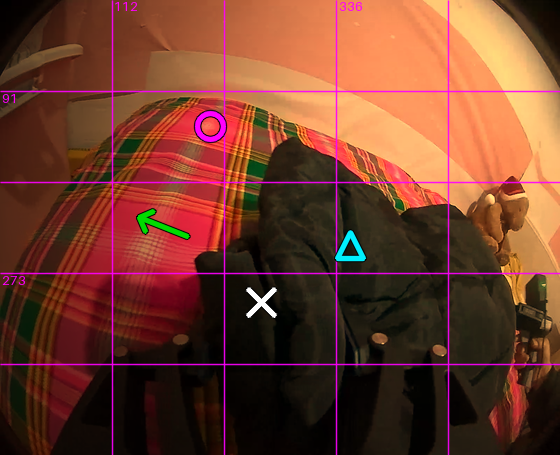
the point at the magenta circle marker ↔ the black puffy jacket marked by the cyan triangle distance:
328 mm
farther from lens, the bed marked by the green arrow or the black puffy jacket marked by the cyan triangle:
the bed
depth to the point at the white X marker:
87 mm
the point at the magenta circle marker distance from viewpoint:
334 mm
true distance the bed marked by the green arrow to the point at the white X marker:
159 mm
